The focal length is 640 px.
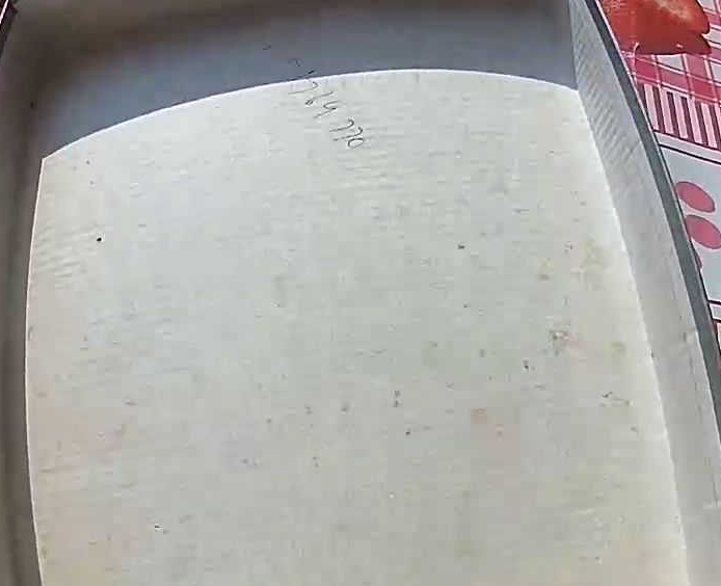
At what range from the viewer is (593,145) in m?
0.214

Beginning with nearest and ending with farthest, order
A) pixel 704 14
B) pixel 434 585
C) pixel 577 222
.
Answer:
1. pixel 434 585
2. pixel 577 222
3. pixel 704 14

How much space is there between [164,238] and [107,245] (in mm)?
20

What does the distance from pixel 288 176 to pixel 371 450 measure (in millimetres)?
93

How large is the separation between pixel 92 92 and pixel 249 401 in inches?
5.55

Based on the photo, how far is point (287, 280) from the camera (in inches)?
7.62

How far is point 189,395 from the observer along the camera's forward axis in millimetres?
181

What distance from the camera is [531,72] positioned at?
0.742 ft

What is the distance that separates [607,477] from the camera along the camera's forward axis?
0.171 metres

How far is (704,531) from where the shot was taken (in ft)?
0.503

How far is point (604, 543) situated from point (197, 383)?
0.416 ft

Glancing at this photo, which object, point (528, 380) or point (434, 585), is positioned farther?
point (528, 380)

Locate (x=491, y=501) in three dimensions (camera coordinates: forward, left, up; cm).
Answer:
(16.8, -3.7, -5.7)

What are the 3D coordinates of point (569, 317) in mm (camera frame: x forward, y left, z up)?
(189, -63, -6)

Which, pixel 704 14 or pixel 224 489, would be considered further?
pixel 704 14

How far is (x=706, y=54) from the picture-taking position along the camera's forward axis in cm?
24.2

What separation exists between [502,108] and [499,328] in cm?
8.4

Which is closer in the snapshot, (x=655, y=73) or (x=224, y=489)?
(x=224, y=489)

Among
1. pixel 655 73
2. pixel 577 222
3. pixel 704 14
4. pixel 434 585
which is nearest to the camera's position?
pixel 434 585

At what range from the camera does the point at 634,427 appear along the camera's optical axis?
176 mm

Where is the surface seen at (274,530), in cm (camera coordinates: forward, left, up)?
(16.6, 2.4, -6.4)

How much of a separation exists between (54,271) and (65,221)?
0.73 inches

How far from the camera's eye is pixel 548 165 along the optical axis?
21.0cm
